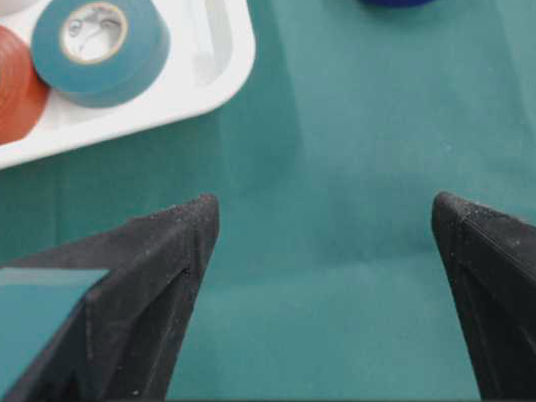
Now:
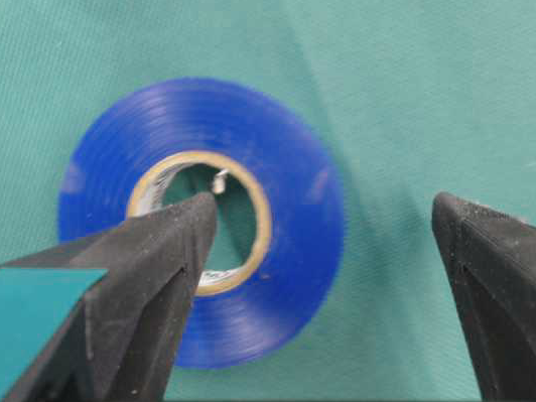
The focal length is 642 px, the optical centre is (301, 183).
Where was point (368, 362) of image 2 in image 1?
[471, 20]
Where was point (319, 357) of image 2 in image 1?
[445, 15]
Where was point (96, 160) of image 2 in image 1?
out of view
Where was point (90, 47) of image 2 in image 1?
out of view
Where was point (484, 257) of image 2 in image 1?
on the gripper
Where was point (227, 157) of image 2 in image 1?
out of view
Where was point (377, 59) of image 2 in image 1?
out of view
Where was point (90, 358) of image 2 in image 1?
on the gripper
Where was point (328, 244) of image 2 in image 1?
out of view
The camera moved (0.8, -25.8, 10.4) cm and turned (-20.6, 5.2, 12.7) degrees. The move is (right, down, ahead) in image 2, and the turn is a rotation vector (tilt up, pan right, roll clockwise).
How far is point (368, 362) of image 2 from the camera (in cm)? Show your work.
Same point in image 1: (471, 20)
Lens distortion: small
Corrected for the turn = (471, 20) rotated by (20.6, -5.2, -12.7) degrees = (361, -291)
Disparity in y = -291 - 362 = -653 px
Pixels from centre = -291 - 183 = -474 px
Depth = (focal length * move down - pixels from centre * move ahead) / disparity = (642 * (-25.8) - (-474) * 10.4) / (-653) = (-16563.6 - (-4929.6)) / (-653) = -11634 / (-653) = 17.8 cm
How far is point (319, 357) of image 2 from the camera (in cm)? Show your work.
Same point in image 1: (445, 15)
Lens distortion: small
Corrected for the turn = (445, 15) rotated by (20.6, -5.2, -12.7) degrees = (330, -292)
Disparity in y = -292 - 357 = -649 px
Pixels from centre = -292 - 183 = -475 px
Depth = (focal length * move down - pixels from centre * move ahead) / disparity = (642 * (-25.8) - (-475) * 10.4) / (-649) = (-16563.6 - (-4940)) / (-649) = -11623.6 / (-649) = 17.9 cm
